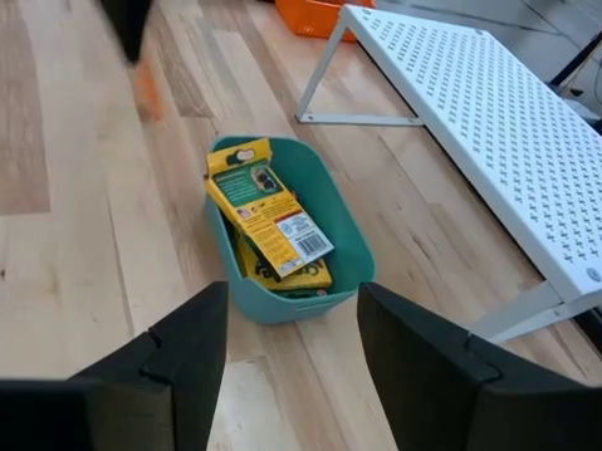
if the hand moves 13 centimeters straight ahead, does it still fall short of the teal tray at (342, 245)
yes

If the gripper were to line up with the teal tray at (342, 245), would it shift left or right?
right

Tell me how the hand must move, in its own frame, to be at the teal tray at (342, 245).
6.1 centimeters to the right / 7.6 centimeters down / 21.8 centimeters forward

